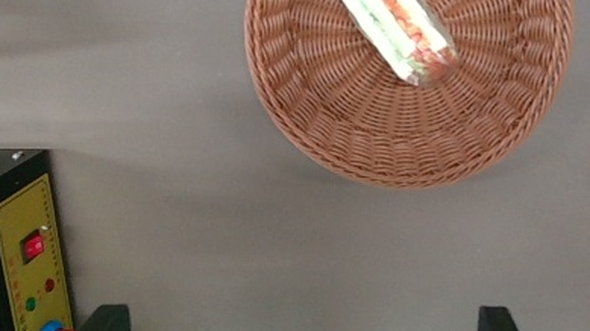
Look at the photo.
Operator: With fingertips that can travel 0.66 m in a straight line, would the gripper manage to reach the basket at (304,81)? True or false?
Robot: True
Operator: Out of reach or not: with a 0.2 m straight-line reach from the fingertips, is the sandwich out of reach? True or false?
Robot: True
